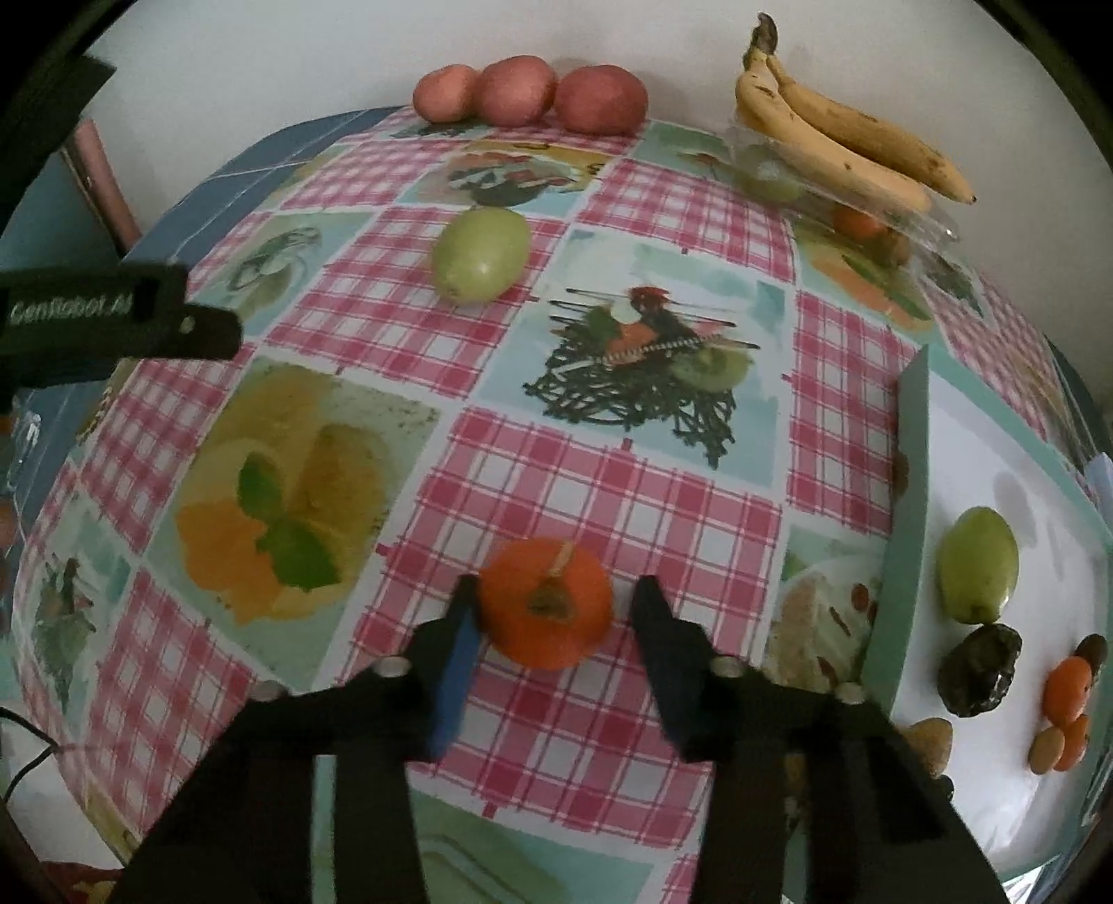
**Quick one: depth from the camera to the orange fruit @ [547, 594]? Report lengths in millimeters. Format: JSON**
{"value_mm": 102}

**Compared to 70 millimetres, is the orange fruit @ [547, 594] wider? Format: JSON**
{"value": false}

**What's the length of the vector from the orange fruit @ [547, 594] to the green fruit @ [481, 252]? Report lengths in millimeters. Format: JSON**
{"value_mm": 136}

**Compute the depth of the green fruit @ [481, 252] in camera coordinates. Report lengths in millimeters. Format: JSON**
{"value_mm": 157}

